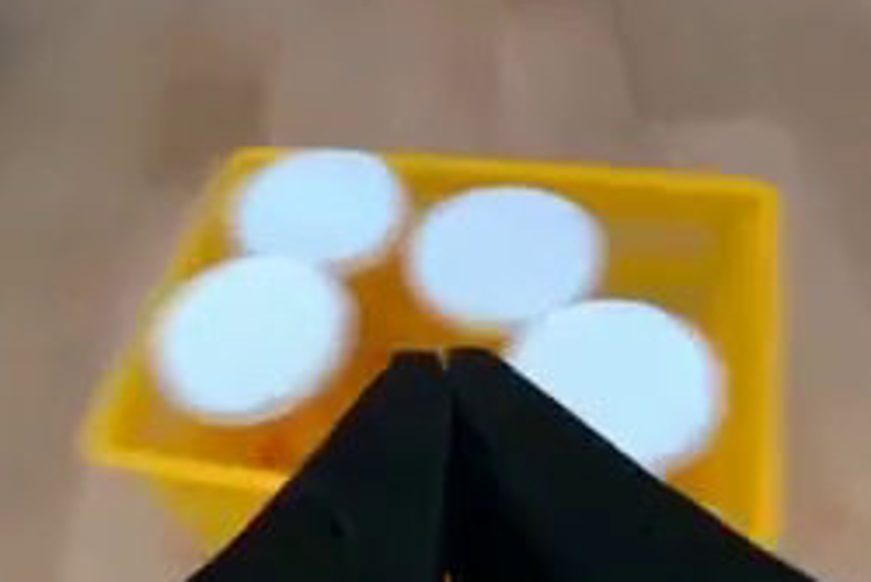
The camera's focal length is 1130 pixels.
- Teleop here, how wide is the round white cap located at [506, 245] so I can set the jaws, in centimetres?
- My estimate is 4.5 centimetres.
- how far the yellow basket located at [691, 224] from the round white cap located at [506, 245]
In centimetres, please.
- About 5.9 centimetres apart.
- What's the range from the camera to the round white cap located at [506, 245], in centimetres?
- 27.2 centimetres or so.
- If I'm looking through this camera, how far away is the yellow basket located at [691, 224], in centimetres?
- 29.8 centimetres, roughly.
